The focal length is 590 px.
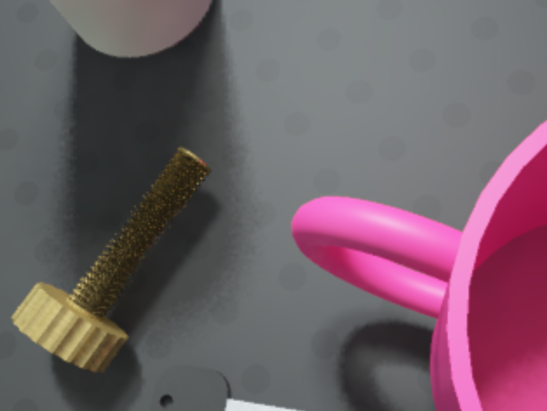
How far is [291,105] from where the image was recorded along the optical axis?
0.645 feet

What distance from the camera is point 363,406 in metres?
0.159

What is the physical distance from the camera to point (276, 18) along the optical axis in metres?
0.209

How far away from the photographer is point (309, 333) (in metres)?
0.169

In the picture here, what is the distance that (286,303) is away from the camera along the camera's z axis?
0.571ft

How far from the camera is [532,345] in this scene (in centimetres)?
15.1

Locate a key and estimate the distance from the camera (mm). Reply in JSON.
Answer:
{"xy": [213, 410], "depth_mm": 165}

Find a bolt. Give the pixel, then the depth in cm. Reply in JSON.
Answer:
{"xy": [84, 310], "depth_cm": 16.6}

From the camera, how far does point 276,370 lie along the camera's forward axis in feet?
0.551

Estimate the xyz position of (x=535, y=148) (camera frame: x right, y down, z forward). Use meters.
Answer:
(0.044, -0.009, 0.097)

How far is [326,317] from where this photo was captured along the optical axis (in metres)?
0.170
